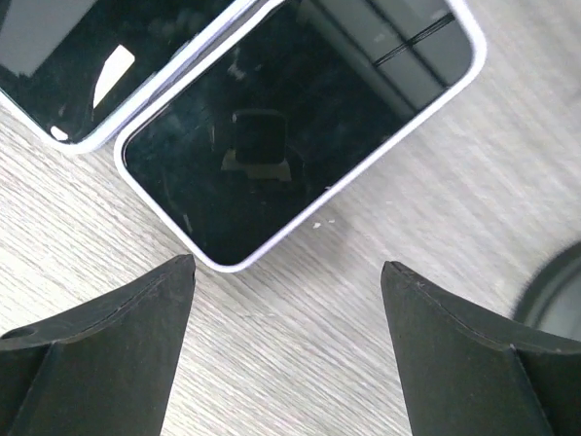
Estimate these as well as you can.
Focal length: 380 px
3D distance between the spot at pixel x=52, y=330 and the spot at pixel x=143, y=427 - 4.3 cm
3D distance between the spot at pixel x=232, y=212 and the spot at pixel x=202, y=349 - 7.4 cm
3D distance between the spot at pixel x=18, y=18 and the spot at pixel x=531, y=239 - 24.4 cm
farther from lens, the spot at pixel x=232, y=212 or the spot at pixel x=52, y=330 - the spot at pixel x=232, y=212
the spot at pixel x=143, y=427 distance to camera - 10.0 cm
the spot at pixel x=531, y=239 z distance from camera - 19.4 cm
